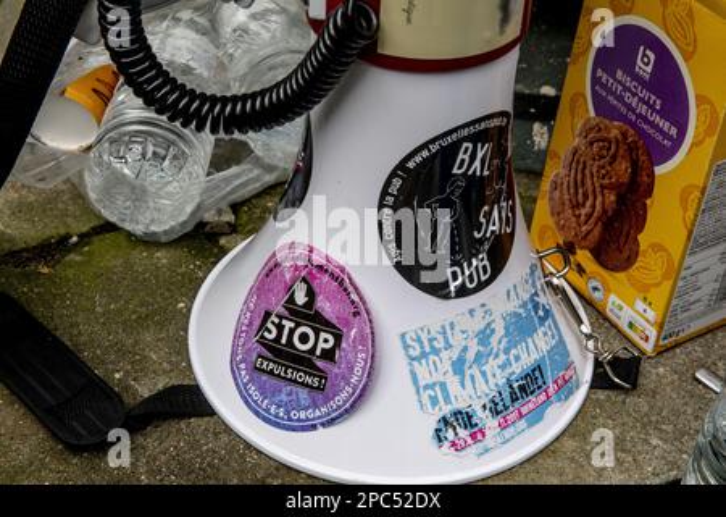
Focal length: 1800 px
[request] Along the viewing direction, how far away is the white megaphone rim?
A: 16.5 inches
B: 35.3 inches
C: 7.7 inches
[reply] B
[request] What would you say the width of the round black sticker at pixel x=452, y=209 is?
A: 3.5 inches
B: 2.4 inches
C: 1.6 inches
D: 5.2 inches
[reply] A
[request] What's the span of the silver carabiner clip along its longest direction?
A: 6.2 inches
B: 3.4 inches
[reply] B
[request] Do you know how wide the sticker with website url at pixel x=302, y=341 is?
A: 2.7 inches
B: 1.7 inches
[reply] A
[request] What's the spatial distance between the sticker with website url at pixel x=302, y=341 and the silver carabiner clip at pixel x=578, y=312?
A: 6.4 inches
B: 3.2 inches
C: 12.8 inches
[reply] A
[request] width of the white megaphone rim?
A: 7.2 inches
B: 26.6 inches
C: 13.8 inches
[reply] A
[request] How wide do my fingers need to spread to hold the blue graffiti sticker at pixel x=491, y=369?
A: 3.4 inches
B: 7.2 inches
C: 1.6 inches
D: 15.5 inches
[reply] A
